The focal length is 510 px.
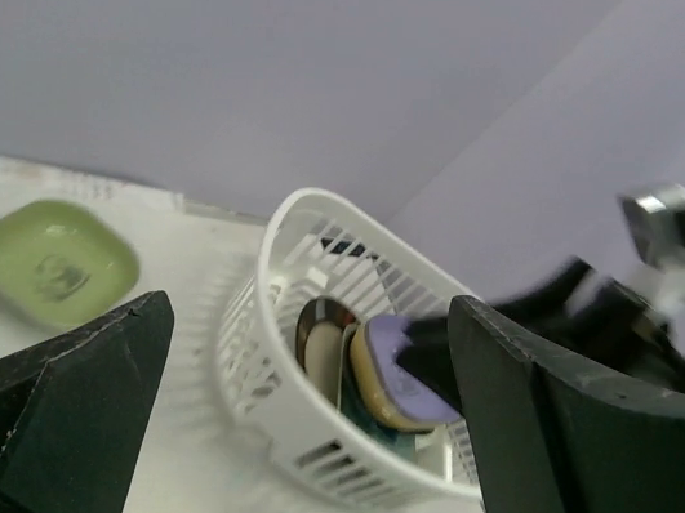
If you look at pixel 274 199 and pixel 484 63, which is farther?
pixel 274 199

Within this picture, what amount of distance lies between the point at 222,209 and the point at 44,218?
28.9 cm

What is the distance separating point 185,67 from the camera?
582 millimetres

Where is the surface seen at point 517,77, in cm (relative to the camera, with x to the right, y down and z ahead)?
(27.2, -27.8, 78.8)

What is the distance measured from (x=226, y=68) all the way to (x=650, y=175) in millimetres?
564

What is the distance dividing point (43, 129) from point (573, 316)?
60.5 cm

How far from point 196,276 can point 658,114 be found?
64.6 centimetres

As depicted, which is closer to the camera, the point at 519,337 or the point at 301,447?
the point at 519,337

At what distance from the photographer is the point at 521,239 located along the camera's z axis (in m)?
0.80

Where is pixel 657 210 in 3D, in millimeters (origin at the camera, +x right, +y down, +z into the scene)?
(160, -23, 261)

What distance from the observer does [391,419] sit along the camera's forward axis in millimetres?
580

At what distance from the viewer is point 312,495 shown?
1.888 feet

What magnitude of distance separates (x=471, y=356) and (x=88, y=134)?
62.3 centimetres

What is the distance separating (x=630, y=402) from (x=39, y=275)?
582 mm

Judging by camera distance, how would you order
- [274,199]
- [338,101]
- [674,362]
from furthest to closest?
[274,199], [338,101], [674,362]

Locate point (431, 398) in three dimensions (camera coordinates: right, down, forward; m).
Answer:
(0.105, 0.168, 0.604)

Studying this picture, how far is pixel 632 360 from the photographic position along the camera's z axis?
0.26 m

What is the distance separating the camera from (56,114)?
1.888ft

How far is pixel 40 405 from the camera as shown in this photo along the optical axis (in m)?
0.08

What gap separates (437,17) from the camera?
2.110ft

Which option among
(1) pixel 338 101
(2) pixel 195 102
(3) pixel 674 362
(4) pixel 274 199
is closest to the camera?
(3) pixel 674 362

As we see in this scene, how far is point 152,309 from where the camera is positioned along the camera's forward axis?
136 millimetres

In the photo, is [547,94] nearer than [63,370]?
No
